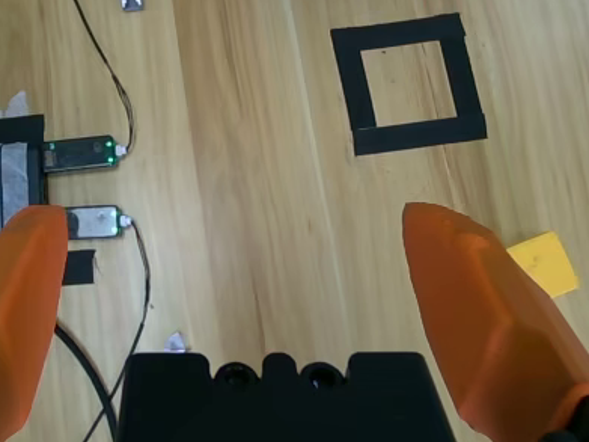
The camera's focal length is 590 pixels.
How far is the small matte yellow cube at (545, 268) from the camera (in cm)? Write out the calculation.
True size ≈ 4.1 cm
Opposite edges: (531, 239), (558, 296)
Size in pixels = sqrt((558 - 531)^2 + (296 - 239)^2) = 63 px
Depth = focal length * true size / size in pixels = 590 * 4.1 / 63 = 38.4 cm
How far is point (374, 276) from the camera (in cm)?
42.9
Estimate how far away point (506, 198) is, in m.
0.437
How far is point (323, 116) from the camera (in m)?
0.448
